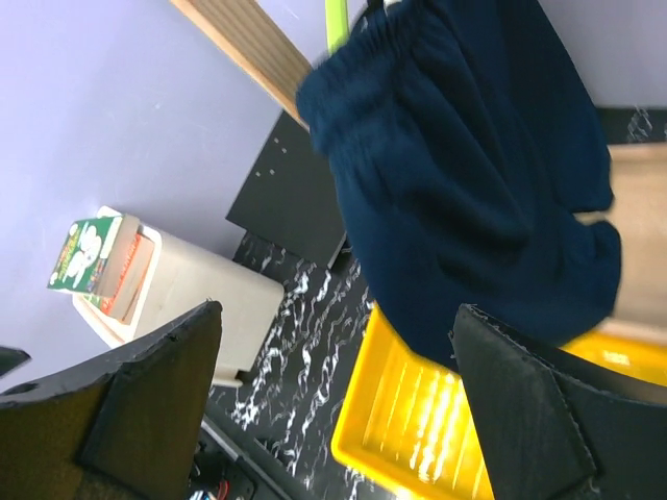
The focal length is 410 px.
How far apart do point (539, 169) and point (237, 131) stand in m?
0.684

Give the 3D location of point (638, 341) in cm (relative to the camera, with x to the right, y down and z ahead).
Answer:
(31.9, 9.2, 42.8)

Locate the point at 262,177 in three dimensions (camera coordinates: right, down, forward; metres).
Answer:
(-0.160, -0.163, 0.867)

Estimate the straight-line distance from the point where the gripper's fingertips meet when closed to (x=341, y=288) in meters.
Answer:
0.591

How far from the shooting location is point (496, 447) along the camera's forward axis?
10.3cm

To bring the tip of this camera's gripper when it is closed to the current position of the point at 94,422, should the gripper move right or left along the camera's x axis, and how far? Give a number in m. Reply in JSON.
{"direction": "left", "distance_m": 0.041}

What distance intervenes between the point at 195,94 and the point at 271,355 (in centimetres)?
55.7

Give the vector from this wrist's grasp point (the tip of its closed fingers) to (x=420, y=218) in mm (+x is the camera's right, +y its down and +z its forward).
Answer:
(44, -38, 60)

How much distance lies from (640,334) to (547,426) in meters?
0.451

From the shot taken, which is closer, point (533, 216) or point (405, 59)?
point (405, 59)

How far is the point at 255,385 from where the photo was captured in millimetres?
774

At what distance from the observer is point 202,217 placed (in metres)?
0.932

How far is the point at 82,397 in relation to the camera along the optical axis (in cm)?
6.8

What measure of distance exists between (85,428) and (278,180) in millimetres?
804

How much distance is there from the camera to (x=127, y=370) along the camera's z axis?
8.4cm

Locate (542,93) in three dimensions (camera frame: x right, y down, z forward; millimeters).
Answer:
(232, -183, 458)

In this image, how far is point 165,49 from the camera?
780 mm

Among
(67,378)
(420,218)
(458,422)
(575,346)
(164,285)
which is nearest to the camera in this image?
(67,378)

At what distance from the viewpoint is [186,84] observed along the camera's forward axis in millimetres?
825

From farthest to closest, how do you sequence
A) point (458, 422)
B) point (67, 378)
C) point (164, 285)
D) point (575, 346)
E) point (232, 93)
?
point (232, 93), point (164, 285), point (458, 422), point (575, 346), point (67, 378)

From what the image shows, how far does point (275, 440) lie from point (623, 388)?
0.722 metres

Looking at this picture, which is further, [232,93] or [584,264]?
[232,93]

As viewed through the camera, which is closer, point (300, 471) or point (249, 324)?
point (300, 471)

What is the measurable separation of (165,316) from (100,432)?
0.609 meters

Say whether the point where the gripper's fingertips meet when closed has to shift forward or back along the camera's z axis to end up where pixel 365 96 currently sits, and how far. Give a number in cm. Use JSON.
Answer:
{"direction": "forward", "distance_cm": 3.7}

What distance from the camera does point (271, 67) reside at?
0.343 m

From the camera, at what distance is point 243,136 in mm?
944
